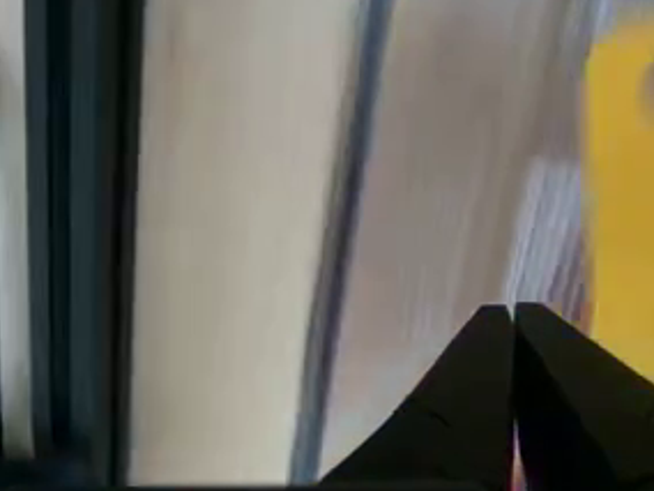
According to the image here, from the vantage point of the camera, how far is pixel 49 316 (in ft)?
0.72

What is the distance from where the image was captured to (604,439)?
0.210ft

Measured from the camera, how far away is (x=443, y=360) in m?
0.08

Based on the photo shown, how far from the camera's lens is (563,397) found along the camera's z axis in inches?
2.90

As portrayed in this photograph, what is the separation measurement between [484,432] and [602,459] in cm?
1.0

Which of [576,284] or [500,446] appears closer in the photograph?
[500,446]

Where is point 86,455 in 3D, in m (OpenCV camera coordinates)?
(-0.069, 0.061, 0.233)

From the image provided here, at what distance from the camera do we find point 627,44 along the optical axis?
157 mm

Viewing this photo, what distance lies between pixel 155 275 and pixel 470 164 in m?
0.10

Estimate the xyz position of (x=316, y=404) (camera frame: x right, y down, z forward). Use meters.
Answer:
(-0.002, 0.046, 0.220)

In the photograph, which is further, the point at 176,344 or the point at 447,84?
the point at 176,344

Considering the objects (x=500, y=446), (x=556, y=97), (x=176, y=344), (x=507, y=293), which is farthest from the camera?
(x=176, y=344)

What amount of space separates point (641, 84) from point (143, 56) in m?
0.12

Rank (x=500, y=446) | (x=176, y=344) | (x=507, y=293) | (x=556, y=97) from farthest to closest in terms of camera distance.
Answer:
(x=176, y=344), (x=507, y=293), (x=556, y=97), (x=500, y=446)

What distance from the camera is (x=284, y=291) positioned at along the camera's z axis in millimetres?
210

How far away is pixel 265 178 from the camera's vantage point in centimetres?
19.9

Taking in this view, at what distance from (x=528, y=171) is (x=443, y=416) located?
0.12 meters

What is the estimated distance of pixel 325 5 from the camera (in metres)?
0.18

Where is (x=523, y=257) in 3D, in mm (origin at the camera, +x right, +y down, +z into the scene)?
(50, 3, 183)

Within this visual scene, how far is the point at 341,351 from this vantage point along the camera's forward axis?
21.1cm

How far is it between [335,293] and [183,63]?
7.2 cm

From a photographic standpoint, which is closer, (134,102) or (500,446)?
(500,446)

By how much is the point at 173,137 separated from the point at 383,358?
0.268 ft
